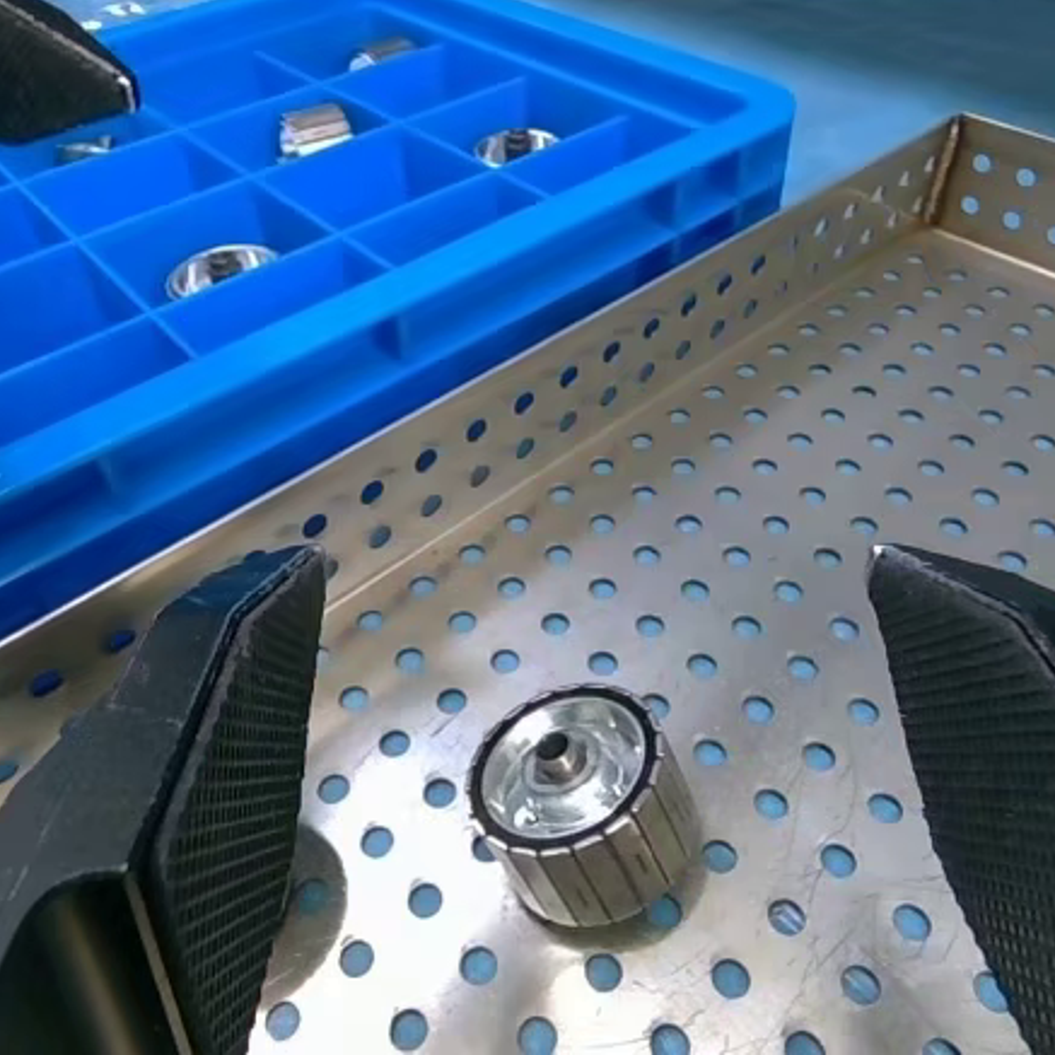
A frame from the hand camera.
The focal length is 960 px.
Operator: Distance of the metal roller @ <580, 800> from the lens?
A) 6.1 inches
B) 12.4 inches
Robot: A) 6.1 inches
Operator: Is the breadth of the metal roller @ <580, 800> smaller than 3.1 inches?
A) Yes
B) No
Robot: A) Yes
